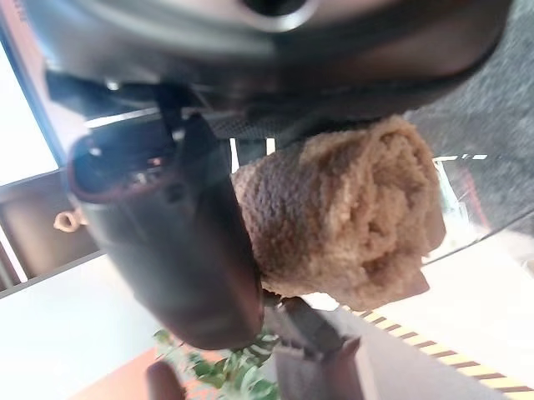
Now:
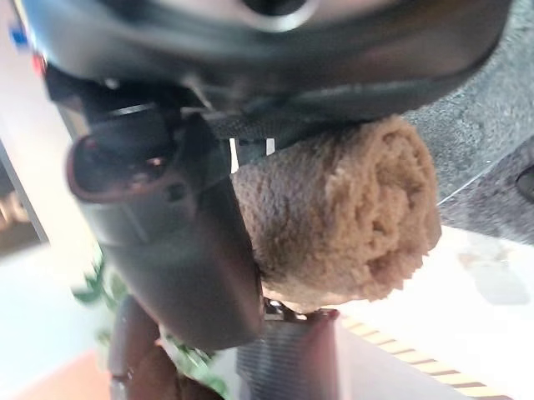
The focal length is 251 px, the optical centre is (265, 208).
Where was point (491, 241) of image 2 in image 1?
out of view
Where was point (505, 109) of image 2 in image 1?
out of view
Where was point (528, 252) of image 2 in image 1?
out of view
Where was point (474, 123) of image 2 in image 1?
out of view
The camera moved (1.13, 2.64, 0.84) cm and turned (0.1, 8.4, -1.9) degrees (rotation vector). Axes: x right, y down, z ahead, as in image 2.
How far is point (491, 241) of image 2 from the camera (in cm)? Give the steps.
Same point in image 1: out of view, so can't triangulate
Estimated depth: about 50.4 cm
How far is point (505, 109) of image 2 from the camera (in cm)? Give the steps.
Same point in image 1: out of view, so can't triangulate
Estimated depth: about 41.3 cm
